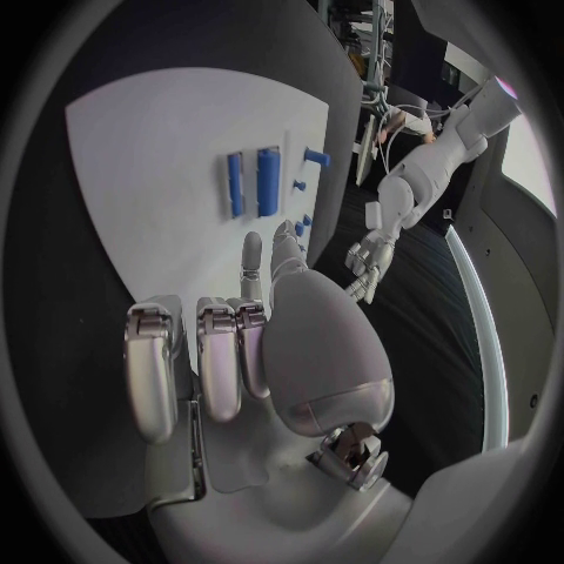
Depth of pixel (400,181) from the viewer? 9.9 inches.
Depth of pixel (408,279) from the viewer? 44.0 inches.
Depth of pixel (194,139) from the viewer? 3.9 inches.
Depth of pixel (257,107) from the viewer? 5.2 inches.
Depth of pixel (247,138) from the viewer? 5.5 inches.
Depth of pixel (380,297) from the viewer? 39.1 inches.
